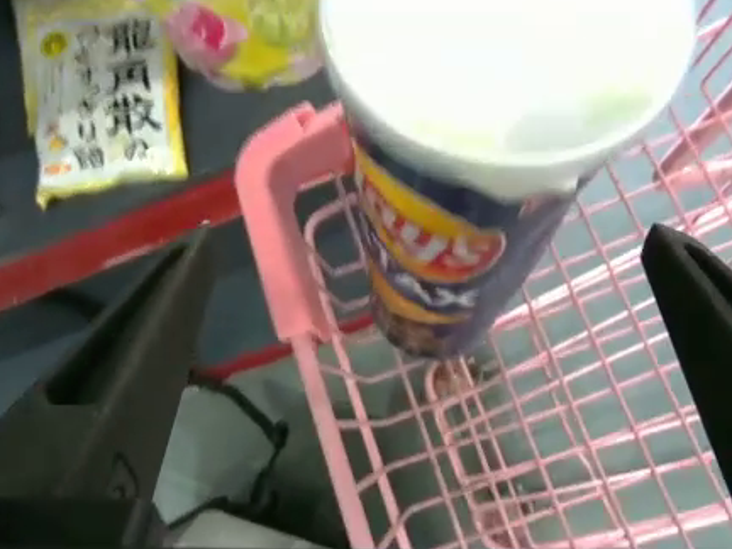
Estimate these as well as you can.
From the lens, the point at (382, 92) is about 0.096 metres away.
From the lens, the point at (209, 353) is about 0.882 metres away.
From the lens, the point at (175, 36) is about 0.411 metres away.
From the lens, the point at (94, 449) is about 0.076 metres away.
